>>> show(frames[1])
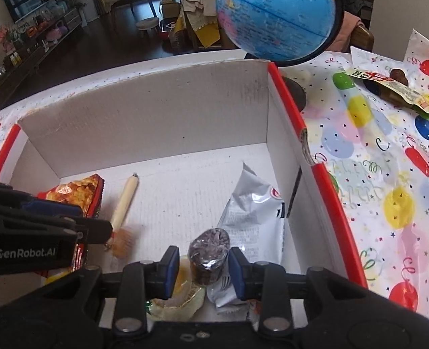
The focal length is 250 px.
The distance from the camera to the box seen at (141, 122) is 256 mm.
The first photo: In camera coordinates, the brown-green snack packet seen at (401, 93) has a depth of 296 mm.
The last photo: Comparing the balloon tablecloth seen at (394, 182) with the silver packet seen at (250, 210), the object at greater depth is the balloon tablecloth.
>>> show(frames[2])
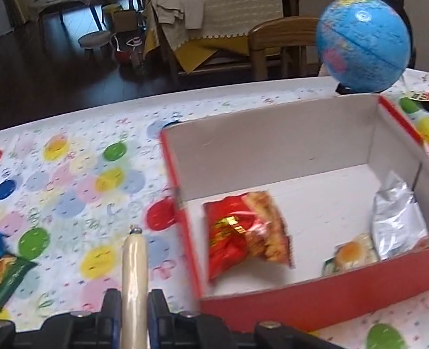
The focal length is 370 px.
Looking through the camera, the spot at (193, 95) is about 673 mm away.
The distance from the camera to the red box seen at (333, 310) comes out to 299 mm.
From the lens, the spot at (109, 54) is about 2887 mm away.
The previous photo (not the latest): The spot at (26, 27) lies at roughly 2273 mm from the camera.
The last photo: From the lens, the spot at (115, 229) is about 437 mm away.
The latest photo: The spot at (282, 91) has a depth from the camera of 667 mm.
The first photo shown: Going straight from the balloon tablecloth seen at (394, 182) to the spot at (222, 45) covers 1884 mm.
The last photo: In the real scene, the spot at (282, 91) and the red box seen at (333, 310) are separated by 454 mm, point to point.
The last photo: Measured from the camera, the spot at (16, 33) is 3948 mm away.
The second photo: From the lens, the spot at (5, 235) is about 437 mm away.
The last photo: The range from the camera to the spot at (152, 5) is 1879 mm.
